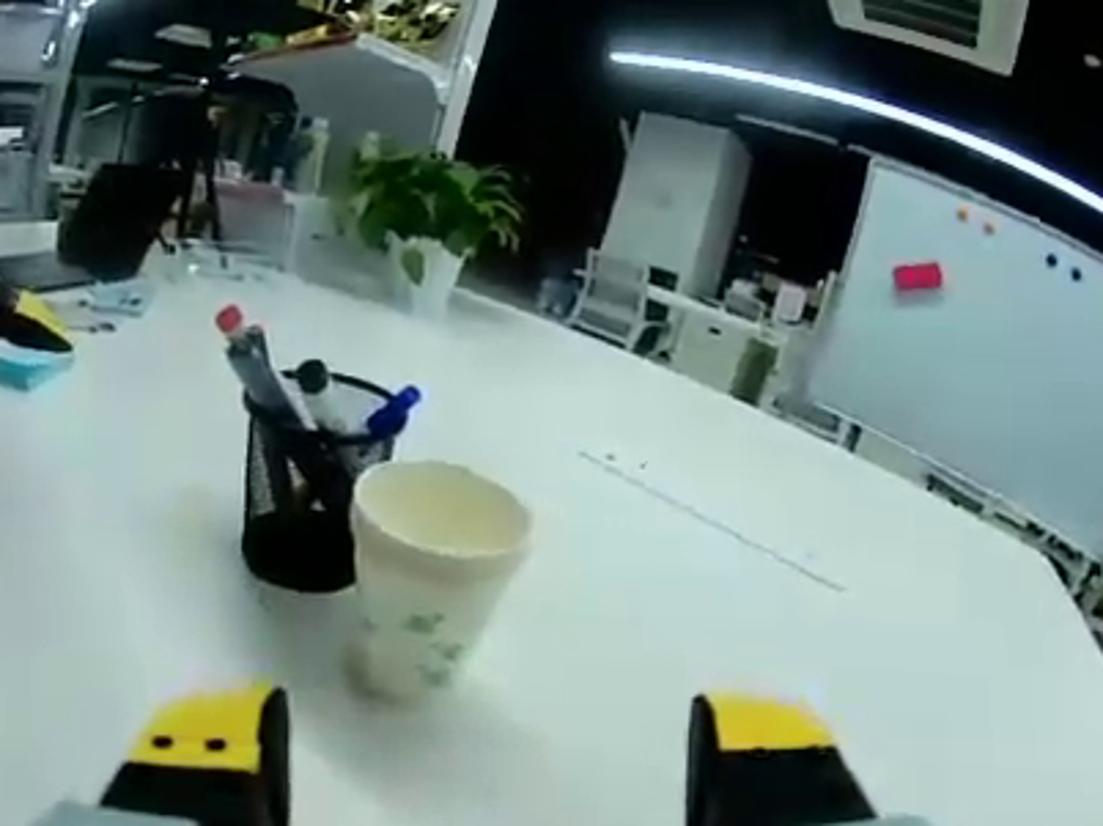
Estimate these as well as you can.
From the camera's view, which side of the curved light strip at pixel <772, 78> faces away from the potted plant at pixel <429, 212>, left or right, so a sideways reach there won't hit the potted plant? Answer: Right.
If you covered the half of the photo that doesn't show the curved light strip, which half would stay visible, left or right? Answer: Right.
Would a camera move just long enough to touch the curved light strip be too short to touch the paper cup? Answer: No.
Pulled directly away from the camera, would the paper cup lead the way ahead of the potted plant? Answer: No.
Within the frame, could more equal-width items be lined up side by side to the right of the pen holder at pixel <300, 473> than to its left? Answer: Yes.
